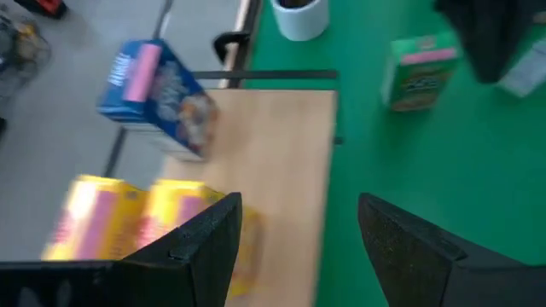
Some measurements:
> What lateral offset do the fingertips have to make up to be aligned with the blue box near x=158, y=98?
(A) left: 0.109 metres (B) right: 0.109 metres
(A)
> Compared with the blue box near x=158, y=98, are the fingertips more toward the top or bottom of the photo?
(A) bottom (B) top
(A)
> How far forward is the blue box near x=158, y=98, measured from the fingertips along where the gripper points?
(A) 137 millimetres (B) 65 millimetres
(A)
